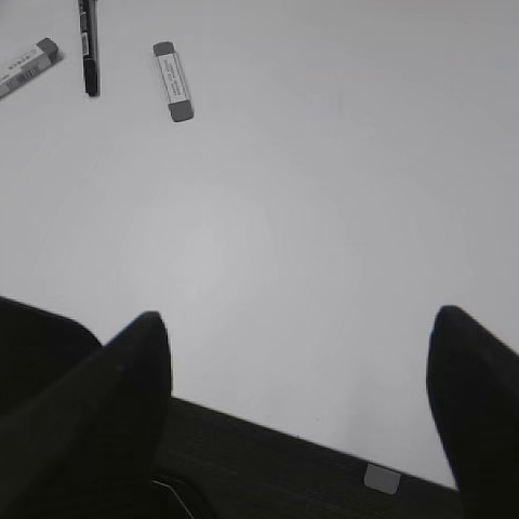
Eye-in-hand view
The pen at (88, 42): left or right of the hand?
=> left
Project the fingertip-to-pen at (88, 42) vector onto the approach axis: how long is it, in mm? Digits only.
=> 327
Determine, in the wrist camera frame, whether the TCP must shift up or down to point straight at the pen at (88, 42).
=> up
